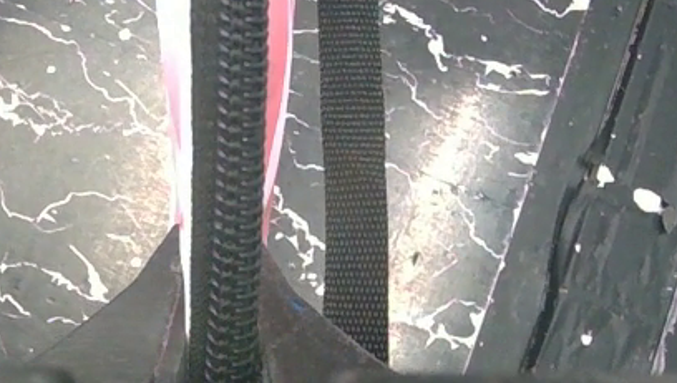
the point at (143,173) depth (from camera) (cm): 41.0
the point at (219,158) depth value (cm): 8.3
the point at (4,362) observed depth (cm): 38.4
